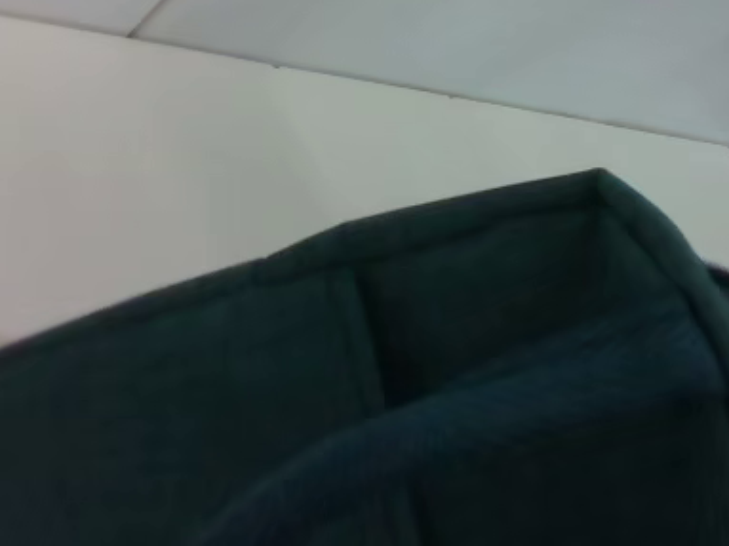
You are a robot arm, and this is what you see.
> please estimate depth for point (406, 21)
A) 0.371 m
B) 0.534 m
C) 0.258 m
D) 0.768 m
B)
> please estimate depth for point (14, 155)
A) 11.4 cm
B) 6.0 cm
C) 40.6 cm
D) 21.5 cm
C)
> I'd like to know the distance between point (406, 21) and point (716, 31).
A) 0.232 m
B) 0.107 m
A)
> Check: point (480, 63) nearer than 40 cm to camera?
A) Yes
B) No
B)
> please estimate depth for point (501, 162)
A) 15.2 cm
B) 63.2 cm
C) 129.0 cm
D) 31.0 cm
B)
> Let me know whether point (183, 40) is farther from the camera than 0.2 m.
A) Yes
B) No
A)
